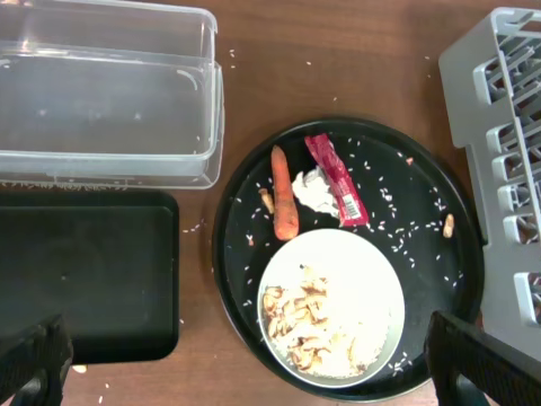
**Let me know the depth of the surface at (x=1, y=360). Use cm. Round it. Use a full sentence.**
In this image, the depth of the surface at (x=1, y=360) is roughly 7 centimetres.

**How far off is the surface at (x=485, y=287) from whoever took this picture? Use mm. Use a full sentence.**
The estimated depth of the surface at (x=485, y=287) from the camera is 505 millimetres.

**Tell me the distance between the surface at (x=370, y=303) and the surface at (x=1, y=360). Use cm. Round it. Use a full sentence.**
The actual distance between the surface at (x=370, y=303) and the surface at (x=1, y=360) is close to 45 centimetres.

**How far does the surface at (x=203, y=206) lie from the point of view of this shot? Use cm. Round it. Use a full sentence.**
Measured from the camera, the surface at (x=203, y=206) is 47 centimetres away.

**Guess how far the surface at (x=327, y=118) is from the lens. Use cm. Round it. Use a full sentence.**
Seen from the camera, the surface at (x=327, y=118) lies at a depth of 51 centimetres.

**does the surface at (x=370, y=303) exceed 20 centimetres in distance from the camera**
Yes

